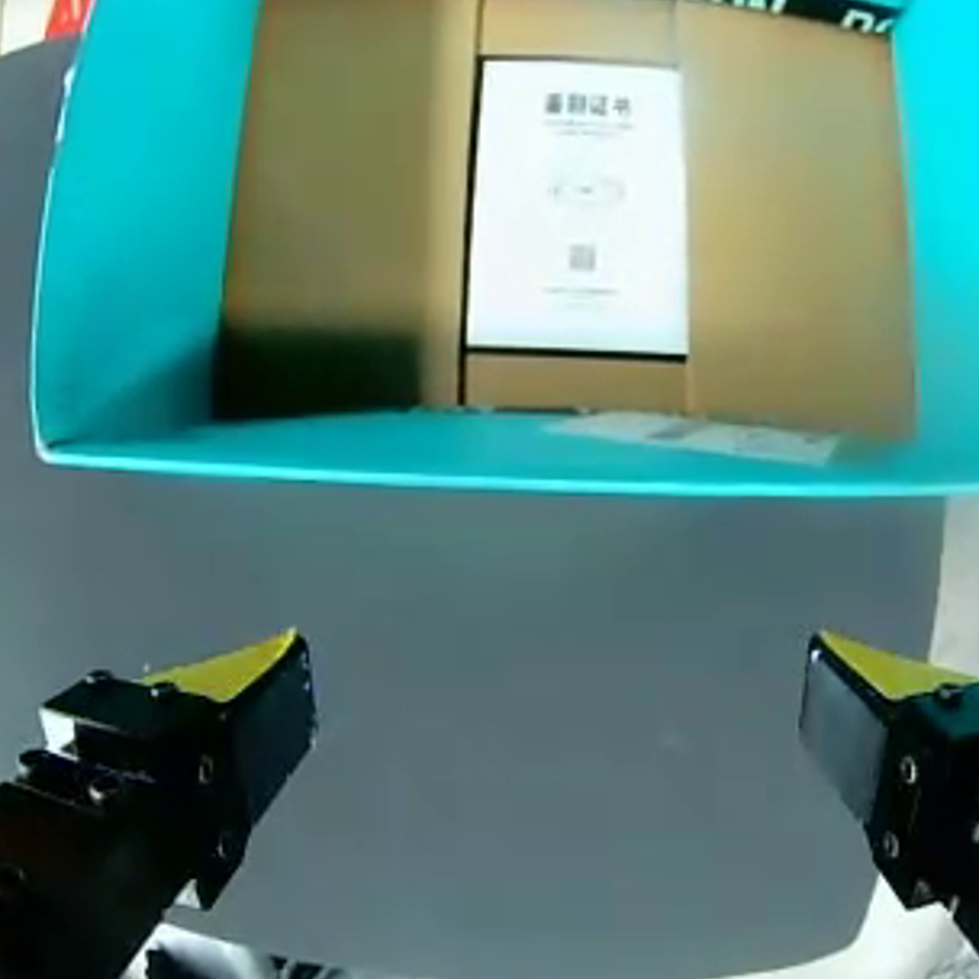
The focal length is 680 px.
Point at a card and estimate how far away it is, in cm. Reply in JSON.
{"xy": [578, 210], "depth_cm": 34.6}
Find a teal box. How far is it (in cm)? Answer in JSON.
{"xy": [146, 130], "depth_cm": 24.6}
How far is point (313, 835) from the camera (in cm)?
35.3
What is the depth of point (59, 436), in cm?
20.4
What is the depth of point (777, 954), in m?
0.358
